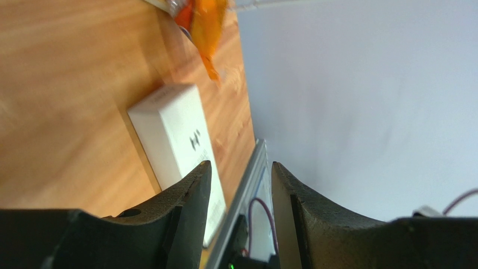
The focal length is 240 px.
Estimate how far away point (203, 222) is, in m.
0.117
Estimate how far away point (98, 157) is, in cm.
16.6
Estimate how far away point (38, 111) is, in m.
0.129
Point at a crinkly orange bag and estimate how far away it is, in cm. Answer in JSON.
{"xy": [198, 14], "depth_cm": 19.3}
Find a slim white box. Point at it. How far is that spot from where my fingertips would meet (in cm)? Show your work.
Where the fingertips would meet: at (241, 167), depth ~ 14.9 cm
Slim white box: at (168, 118), depth ~ 18.4 cm
Forward = object depth - fingertip depth = 18.4 - 14.9 = 3.5 cm
Right of the fingertips ~ -5.5 cm
Down from the fingertips ~ -3.2 cm
Total distance = sqrt(forward**2 + right**2 + down**2) = sqrt(3.5**2 + (-5.5)**2 + (-3.2)**2) = 7.3 cm
